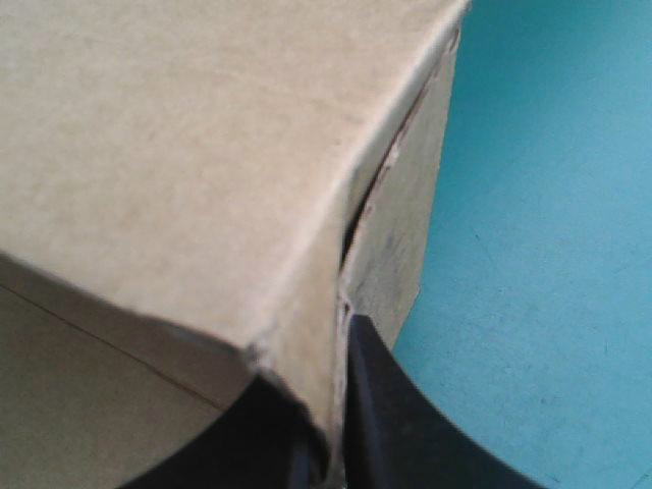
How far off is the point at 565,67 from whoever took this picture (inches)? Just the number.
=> 12.3
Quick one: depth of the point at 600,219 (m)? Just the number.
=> 0.266
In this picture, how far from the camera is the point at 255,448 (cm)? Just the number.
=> 6.8
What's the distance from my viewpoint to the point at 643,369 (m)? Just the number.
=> 0.231
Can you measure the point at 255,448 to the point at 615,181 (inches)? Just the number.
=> 10.6
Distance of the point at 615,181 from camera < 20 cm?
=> No
